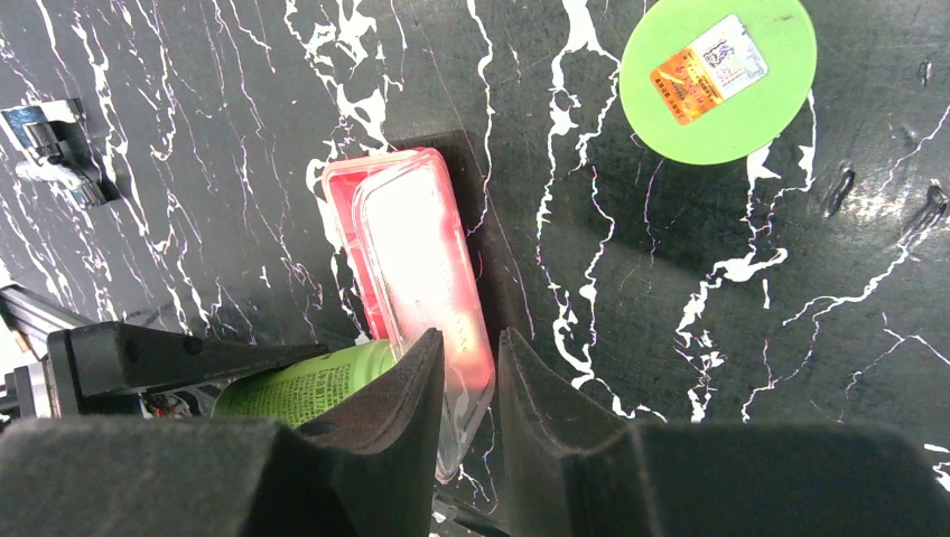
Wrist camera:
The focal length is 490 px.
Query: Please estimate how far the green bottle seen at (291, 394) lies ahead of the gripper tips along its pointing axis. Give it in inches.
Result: Approx. 0.6 in.
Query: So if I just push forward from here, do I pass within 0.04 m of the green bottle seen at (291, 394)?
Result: no
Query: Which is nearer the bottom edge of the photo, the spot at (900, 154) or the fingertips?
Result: The fingertips.
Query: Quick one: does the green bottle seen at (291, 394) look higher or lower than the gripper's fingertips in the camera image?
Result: Lower.
